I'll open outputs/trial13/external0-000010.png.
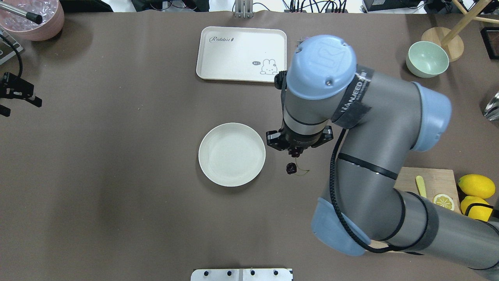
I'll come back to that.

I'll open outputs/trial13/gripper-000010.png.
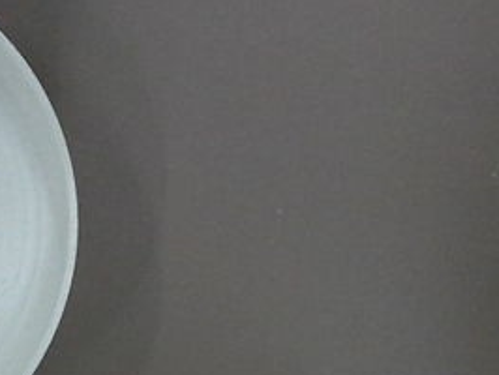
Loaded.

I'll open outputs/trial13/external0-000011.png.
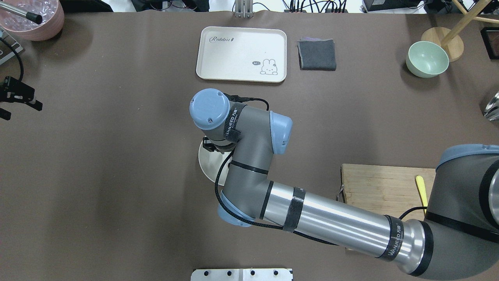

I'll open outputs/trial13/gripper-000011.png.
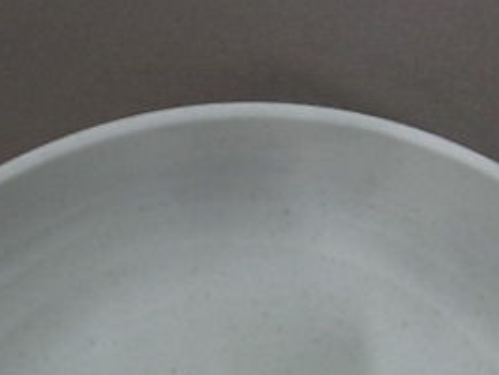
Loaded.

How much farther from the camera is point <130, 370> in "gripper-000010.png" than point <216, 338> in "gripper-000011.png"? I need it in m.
0.152 metres
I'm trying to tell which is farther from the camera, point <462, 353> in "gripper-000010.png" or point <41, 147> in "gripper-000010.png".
Point <462, 353> in "gripper-000010.png"
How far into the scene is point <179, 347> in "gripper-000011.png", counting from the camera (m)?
0.185 metres
